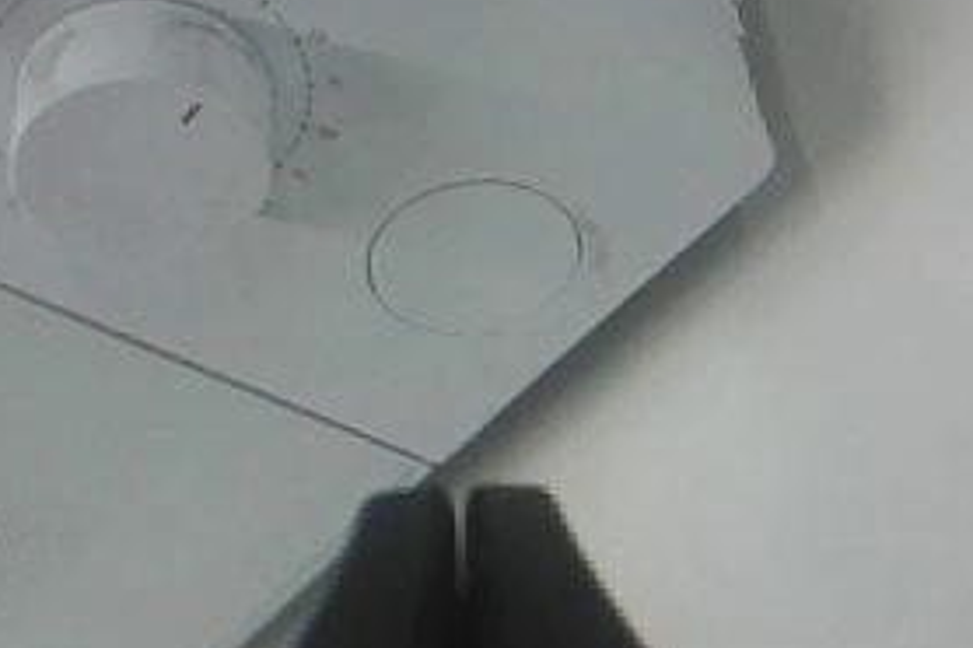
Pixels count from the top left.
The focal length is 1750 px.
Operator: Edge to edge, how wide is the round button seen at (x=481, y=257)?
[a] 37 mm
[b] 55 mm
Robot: [a]
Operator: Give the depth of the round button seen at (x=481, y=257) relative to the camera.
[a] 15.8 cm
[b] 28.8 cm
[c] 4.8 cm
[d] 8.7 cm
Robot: [b]
